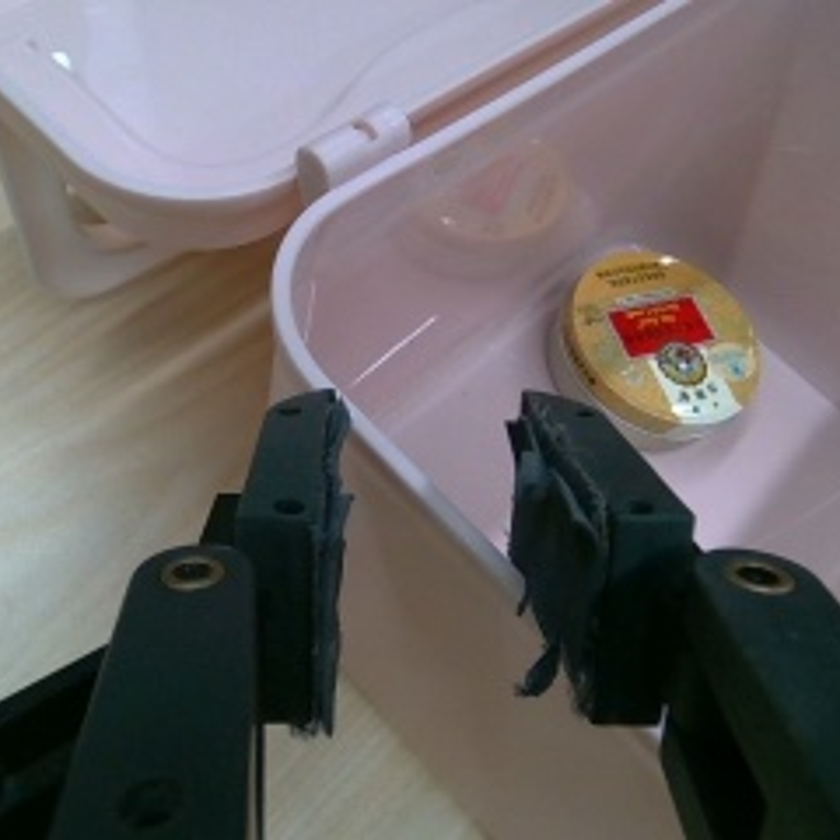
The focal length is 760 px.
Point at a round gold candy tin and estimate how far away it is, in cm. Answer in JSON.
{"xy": [656, 351], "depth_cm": 24.4}
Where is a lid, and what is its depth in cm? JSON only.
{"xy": [169, 96], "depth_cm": 17.0}
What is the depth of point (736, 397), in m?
0.24
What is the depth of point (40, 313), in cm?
24.5
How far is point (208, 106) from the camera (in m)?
0.17
